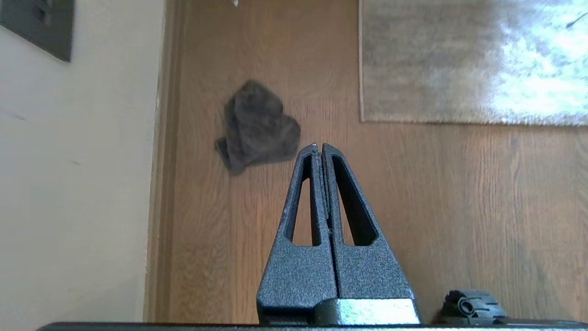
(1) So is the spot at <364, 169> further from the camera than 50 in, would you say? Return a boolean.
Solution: False
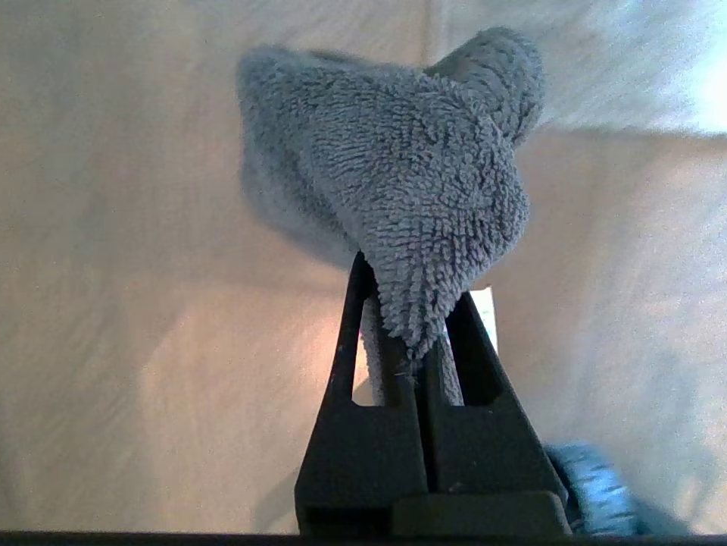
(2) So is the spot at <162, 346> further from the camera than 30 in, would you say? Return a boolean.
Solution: False
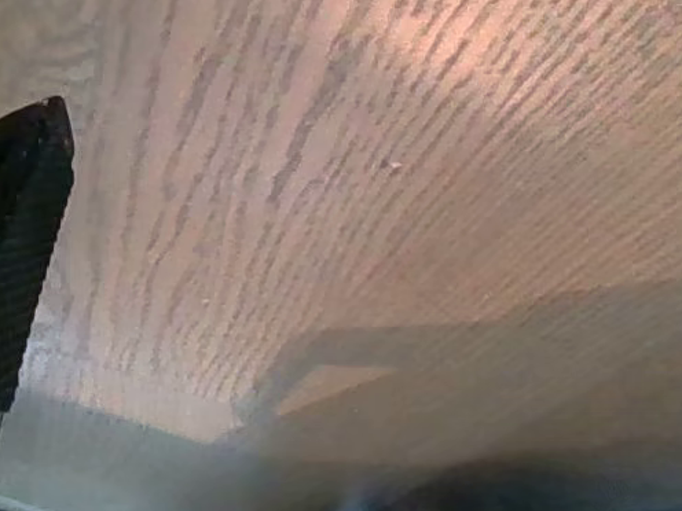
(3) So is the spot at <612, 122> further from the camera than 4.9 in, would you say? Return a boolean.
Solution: True
